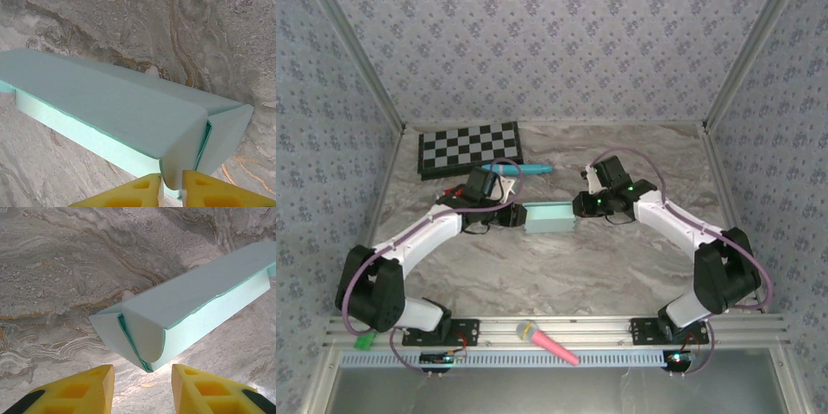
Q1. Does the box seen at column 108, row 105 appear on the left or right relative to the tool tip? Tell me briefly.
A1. It's left for the box seen at column 108, row 105.

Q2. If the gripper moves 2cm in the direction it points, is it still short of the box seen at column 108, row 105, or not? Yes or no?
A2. Yes

